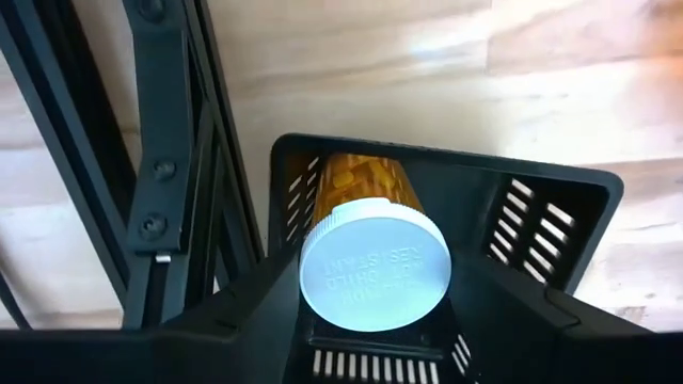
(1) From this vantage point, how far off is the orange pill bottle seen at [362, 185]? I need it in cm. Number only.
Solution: 11.3
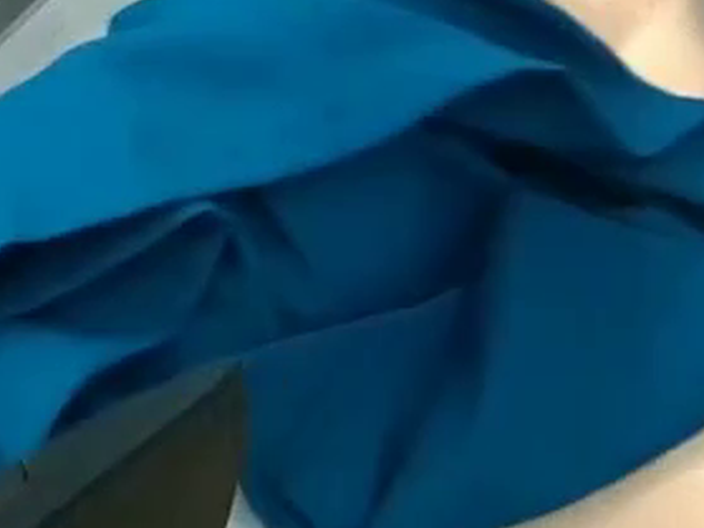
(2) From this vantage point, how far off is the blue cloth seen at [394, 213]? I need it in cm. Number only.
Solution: 23.0
